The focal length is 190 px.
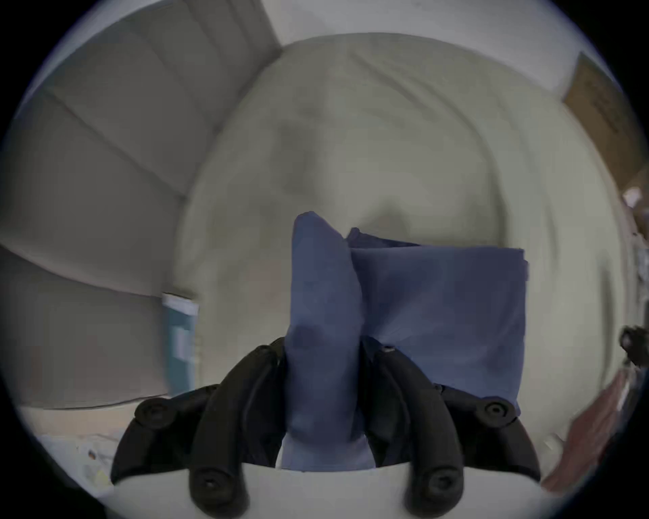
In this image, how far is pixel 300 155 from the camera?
0.216 m

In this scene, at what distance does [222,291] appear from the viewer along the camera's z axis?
0.197 metres

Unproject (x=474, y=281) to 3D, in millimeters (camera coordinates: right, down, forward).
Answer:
(134, 19, 138)

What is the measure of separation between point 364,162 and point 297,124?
130 millimetres

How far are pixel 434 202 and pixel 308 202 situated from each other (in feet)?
0.429

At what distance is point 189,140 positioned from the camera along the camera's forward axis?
23.6cm

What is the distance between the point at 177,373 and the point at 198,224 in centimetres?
21.2

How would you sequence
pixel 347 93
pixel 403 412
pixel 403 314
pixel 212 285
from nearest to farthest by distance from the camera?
1. pixel 403 412
2. pixel 403 314
3. pixel 212 285
4. pixel 347 93

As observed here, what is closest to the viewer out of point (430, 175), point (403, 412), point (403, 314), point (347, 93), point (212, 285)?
point (403, 412)

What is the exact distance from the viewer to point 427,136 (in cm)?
18.7

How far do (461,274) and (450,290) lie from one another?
1.8 centimetres

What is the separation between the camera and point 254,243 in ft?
0.656

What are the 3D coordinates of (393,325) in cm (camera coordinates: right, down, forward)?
(5.9, 5.6, 15.2)

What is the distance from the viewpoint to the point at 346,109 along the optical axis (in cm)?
22.3

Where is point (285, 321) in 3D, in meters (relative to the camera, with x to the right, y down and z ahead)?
(-0.037, 0.058, 0.173)

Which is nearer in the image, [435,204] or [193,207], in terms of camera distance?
[435,204]

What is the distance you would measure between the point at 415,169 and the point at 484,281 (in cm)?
13.5

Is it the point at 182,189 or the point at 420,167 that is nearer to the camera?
the point at 420,167

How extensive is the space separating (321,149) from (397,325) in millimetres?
212

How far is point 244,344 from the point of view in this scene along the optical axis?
0.580 feet

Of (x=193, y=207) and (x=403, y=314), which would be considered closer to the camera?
(x=403, y=314)

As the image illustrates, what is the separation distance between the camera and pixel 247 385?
0.206ft

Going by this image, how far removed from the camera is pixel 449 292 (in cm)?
14.4
